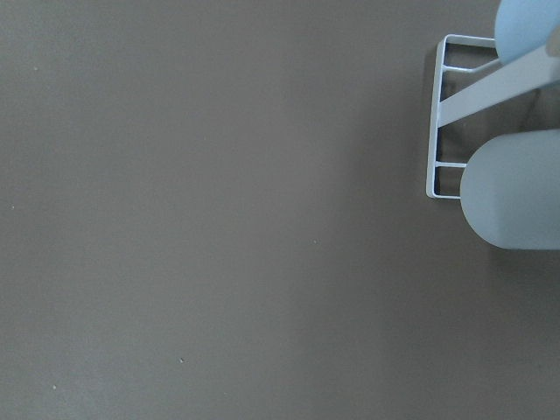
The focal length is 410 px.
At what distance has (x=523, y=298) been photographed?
347 millimetres

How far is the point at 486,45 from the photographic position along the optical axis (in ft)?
1.117

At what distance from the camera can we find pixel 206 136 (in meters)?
0.342

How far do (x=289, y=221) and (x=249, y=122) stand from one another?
0.090m

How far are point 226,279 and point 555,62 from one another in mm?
267

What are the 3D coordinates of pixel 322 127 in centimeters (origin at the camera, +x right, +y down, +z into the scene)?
(3.5, -7.2, 34.3)

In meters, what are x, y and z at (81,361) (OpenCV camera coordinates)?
(-0.168, 0.127, 0.344)

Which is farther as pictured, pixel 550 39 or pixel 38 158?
pixel 38 158

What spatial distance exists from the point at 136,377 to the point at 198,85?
0.252 metres

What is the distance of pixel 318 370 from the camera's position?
34.7 centimetres

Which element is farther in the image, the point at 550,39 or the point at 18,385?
the point at 18,385

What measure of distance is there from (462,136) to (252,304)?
0.228m

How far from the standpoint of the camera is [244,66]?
1.119 ft

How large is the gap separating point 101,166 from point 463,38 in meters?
0.320

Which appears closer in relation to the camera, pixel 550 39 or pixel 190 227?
pixel 550 39

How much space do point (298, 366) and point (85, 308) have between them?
0.187 m

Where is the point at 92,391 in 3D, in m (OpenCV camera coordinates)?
(-0.160, 0.152, 0.345)

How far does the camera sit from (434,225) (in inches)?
13.60

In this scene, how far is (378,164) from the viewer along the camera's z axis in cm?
34.4

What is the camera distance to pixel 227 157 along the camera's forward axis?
342 mm

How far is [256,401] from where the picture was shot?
1.139ft
